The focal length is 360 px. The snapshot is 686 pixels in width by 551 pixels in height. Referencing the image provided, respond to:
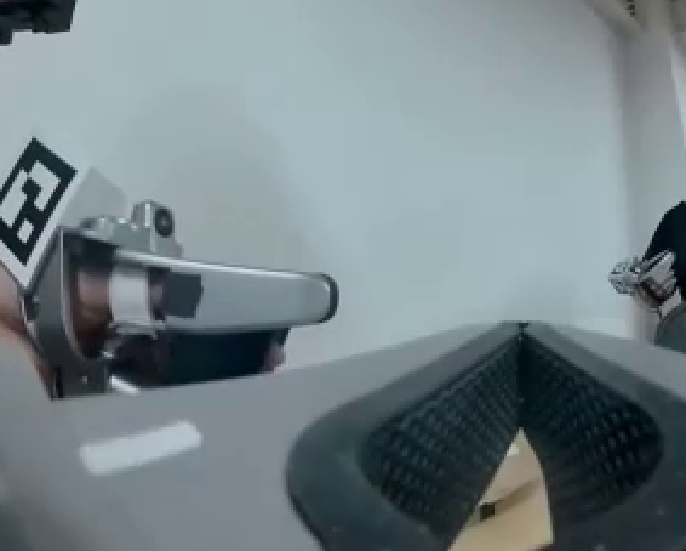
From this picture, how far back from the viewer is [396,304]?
85.0 cm

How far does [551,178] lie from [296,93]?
2.723ft

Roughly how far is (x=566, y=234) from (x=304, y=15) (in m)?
1.014

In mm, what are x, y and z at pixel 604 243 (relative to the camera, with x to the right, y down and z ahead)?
(949, -63, 1142)

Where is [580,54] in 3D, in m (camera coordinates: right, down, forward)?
(0.941, -0.910, 1.110)

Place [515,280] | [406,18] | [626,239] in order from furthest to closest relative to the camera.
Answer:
[626,239], [515,280], [406,18]

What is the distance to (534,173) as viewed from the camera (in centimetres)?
100.1

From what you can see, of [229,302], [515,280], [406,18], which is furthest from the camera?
[515,280]

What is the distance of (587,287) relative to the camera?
3.595 feet

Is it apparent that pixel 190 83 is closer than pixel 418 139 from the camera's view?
Yes

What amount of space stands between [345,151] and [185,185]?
0.322 metres

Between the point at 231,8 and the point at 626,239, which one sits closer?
the point at 231,8

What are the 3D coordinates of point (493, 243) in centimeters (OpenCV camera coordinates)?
(39.3, -7.1, 94.4)

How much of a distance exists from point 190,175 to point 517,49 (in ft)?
3.426

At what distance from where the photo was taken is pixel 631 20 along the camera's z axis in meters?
1.113

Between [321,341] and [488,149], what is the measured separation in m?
0.655

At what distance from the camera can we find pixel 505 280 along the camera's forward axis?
0.962 meters

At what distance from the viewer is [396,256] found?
2.785 ft

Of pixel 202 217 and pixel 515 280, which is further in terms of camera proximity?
pixel 515 280

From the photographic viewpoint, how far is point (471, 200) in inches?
36.06

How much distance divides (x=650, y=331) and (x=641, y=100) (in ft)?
3.781

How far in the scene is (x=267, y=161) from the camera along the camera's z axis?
2.436ft

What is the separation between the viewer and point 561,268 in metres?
1.046
